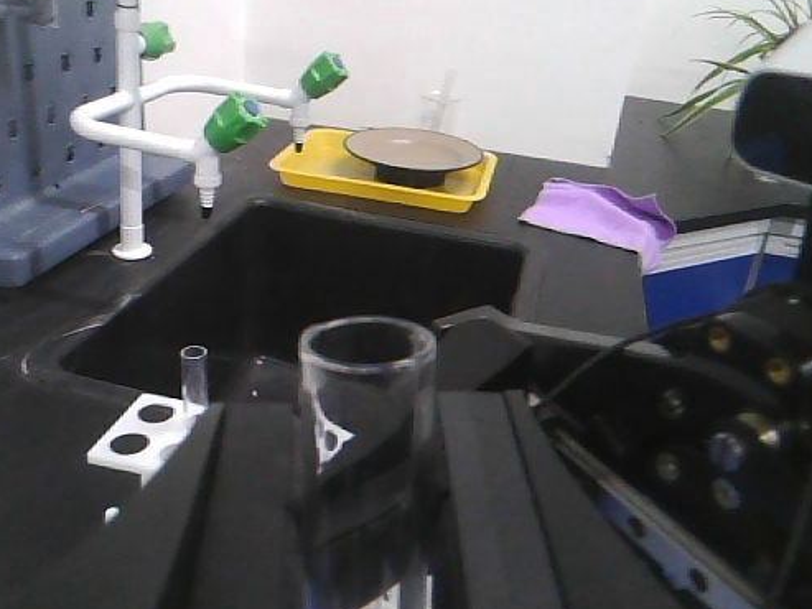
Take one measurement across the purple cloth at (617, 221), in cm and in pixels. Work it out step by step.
Actual span ≈ 21.1 cm
Edges: (541, 190), (669, 243)
Apparent span = √((669 - 541)² + (243 - 190)²) = 139 px
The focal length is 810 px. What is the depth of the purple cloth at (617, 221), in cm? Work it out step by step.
Depth = focal length × actual span / apparent span = 810 × 21.1 / 139 = 123.0 cm
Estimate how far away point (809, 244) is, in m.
0.211
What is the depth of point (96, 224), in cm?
94.9
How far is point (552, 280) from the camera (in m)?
0.999
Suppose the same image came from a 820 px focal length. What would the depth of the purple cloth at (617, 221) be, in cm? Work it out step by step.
Depth = focal length × actual span / apparent span = 820 × 21.1 / 139 = 124.5 cm
